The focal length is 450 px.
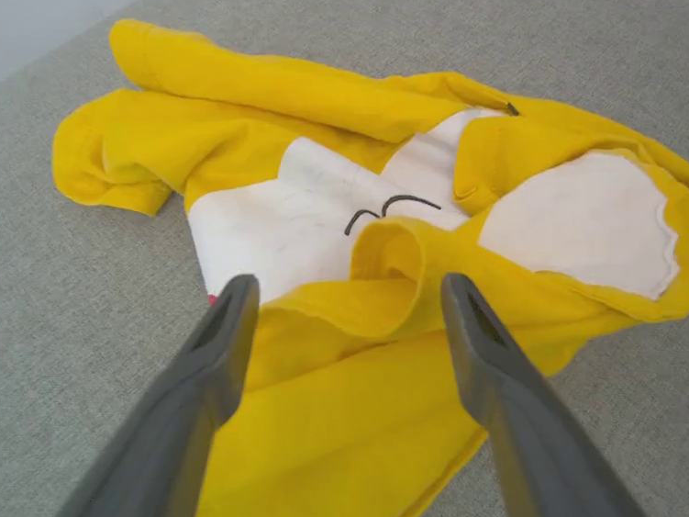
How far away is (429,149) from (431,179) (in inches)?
0.62

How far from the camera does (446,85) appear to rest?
218 mm

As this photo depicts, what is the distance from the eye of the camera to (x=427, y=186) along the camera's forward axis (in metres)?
0.20

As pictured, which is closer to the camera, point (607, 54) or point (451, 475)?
point (451, 475)

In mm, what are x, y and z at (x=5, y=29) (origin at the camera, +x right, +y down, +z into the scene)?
(-299, -201, 386)

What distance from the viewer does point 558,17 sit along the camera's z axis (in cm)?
25.9

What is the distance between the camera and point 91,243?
8.27 inches

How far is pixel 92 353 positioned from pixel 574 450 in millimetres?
180

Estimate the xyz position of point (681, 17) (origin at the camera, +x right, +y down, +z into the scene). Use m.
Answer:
(0.212, -0.151, 0.259)

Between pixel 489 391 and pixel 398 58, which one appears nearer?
pixel 489 391

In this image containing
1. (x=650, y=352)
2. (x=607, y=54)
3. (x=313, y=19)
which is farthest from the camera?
(x=313, y=19)

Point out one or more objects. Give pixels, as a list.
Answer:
- garment (296, 114)

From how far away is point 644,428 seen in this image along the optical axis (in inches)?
6.77

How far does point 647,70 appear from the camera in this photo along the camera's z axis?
239 millimetres

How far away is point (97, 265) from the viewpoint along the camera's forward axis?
0.20 m

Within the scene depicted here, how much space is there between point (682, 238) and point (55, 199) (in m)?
0.27

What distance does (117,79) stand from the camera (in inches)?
10.37

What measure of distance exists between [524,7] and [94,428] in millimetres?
313
